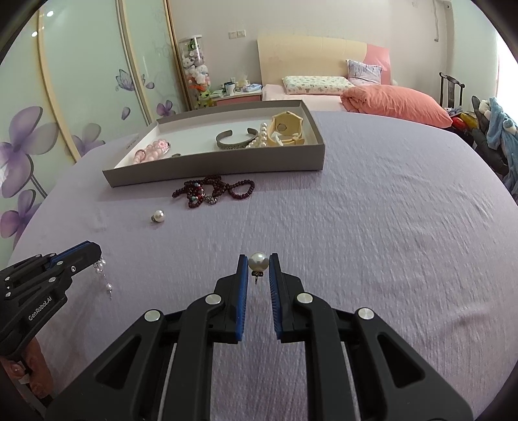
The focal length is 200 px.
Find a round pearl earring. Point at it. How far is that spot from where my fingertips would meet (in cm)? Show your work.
Where the fingertips would meet: at (260, 265), depth ≈ 12.9 cm
Round pearl earring: at (258, 260), depth ≈ 11.8 cm
Ahead = object depth − fingertip depth = 11.8 − 12.9 = -1.1 cm
Right of the fingertips ≈ -0.1 cm
Down from the fingertips ≈ -0.6 cm
Distance = √(ahead² + right² + down²) = √((-1.1)² + (-0.1)² + (-0.6)²) = 1.3 cm
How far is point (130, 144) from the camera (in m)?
0.30
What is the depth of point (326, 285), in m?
0.13
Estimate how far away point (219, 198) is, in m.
0.21
